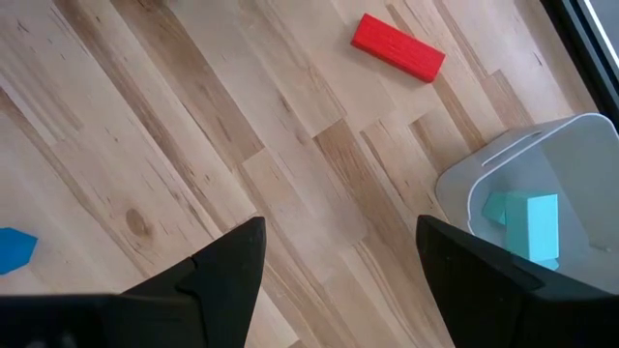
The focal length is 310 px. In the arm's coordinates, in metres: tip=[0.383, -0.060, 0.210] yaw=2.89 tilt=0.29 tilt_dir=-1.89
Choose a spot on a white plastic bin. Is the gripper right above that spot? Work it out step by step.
White plastic bin: pixel (455, 193)
Spot straight below the gripper: (322, 177)
Gap right in the picture ~ 0.117 m
Gap up in the picture ~ -0.011 m
Picture right, in the arm's axes = (cos(yaw), sin(yaw)) = (cos(2.89), sin(2.89)) = (-0.969, 0.249)
Picture up, in the arm's axes = (-sin(yaw), cos(yaw)) = (-0.249, -0.969)
Move = gap right * picture right + gap up * picture up = 0.117 * (-0.969, 0.249) + (-0.011) * (-0.249, -0.969) = (-0.111, 0.040) m
Goal = tip + move = (0.383, -0.060) + (-0.111, 0.040) = (0.272, -0.020) m
Length of the move = sqrt((-0.111)**2 + 0.040**2) = 0.118 m
Lined up (within 0.02 m)? 0.118 >= 0.02, so no
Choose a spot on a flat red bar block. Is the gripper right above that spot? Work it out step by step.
Flat red bar block: pixel (397, 47)
Spot straight below the gripper: (322, 177)
Gap right in the picture ~ 0.071 m
Gap up in the picture ~ 0.128 m
Picture right, in the arm's axes = (cos(yaw), sin(yaw)) = (cos(2.89), sin(2.89)) = (-0.969, 0.249)
Picture up, in the arm's axes = (-sin(yaw), cos(yaw)) = (-0.249, -0.969)
Move = gap right * picture right + gap up * picture up = 0.071 * (-0.969, 0.249) + 0.128 * (-0.249, -0.969) = (-0.101, -0.106) m
Goal = tip + move = (0.383, -0.060) + (-0.101, -0.106) = (0.282, -0.166) m
Length of the move = sqrt((-0.101)**2 + (-0.106)**2) = 0.146 m
Lined up (within 0.02 m)? 0.146 >= 0.02, so no
